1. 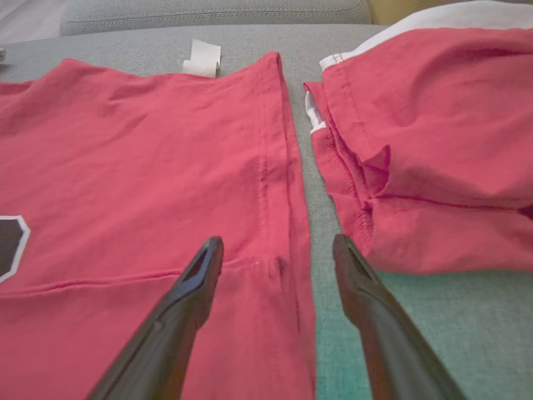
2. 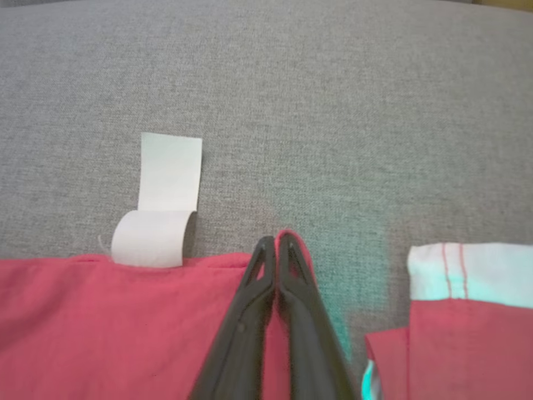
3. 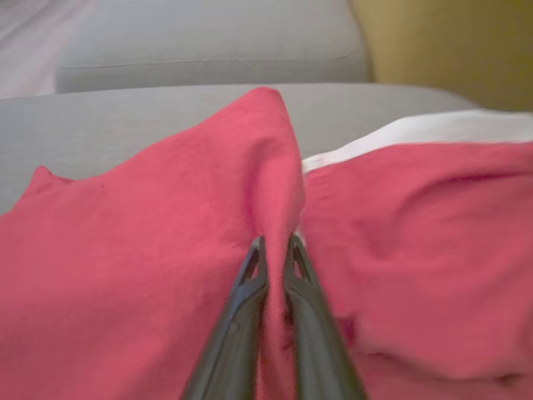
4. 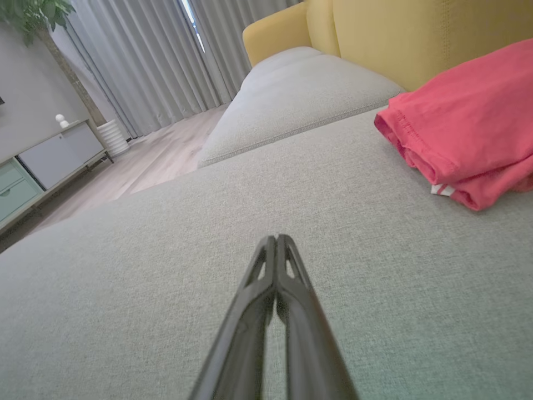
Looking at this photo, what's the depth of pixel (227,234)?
Roughly 10.6 inches.
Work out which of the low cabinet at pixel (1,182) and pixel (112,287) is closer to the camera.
Pixel (112,287).
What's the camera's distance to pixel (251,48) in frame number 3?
Roughly 18.1 inches.
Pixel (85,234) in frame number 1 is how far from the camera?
Roughly 5.7 inches.
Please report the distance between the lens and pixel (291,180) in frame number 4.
Roughly 12.3 inches.
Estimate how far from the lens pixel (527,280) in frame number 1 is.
Roughly 5.1 inches.
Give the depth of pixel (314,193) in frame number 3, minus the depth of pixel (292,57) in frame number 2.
1.5 inches.
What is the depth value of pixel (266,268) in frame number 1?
Roughly 5.0 inches.
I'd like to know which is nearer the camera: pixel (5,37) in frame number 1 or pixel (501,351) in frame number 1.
Pixel (501,351) in frame number 1.
